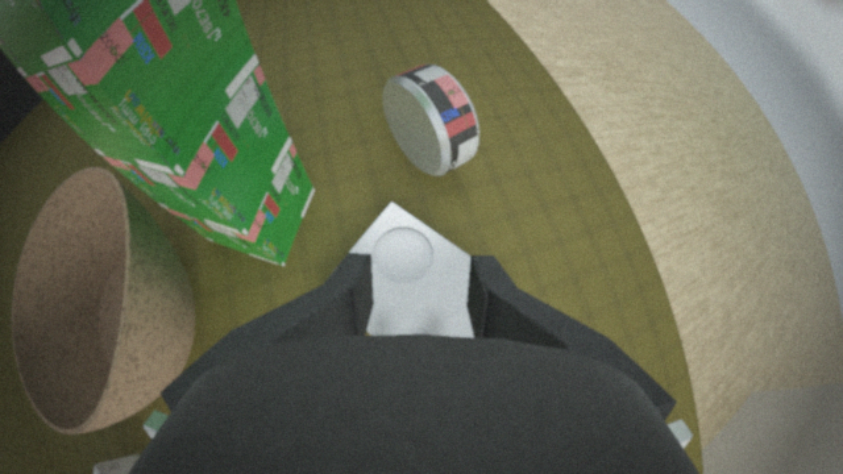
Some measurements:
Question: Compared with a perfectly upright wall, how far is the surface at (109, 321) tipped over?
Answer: 90 deg.

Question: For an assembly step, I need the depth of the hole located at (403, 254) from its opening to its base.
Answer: 0.5 cm.

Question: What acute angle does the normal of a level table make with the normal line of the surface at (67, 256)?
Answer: 77 deg.

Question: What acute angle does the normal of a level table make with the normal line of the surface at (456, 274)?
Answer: 0 deg.

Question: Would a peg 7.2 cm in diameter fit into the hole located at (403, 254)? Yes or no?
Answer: No.

